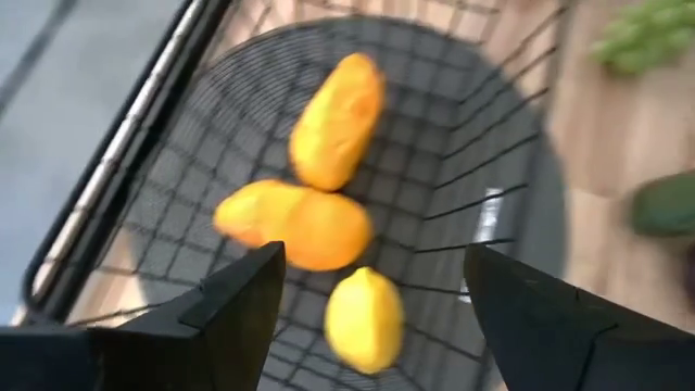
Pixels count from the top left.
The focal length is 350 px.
Which direction, left or right, aligns the end effector with the basket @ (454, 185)?
Answer: right
How deep is the basket relative to the fingertips, in the gripper's pointing direction? Answer in millimetres. No need to be exact. Leave out the unit.
Answer: 190
Please report the up or down distance, in the wrist camera image, between the gripper's pointing line and the lemon @ (363, 325). Answer in millimetres. No need to be exact.
Answer: 102 down
Question for the scene: gripper goes 40 millimeters ahead in its facing direction — is the lemon @ (363, 325) still beyond it? True or false?
Answer: True
Exercise: find the lateral displacement from the fingertips to the lemon @ (363, 325). Answer in millimetres. No need to be exact.
Answer: 2 left
